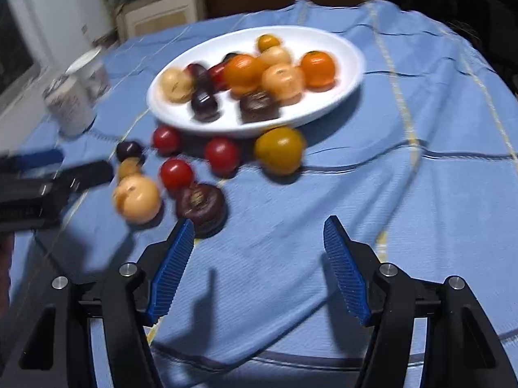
- If the left half of the photo were blacked out, could you still see the part of the blue cloth @ <433, 155>?
= yes
- Is the blue cloth @ <433, 155> closer to the image's left edge than to its right edge?
= no
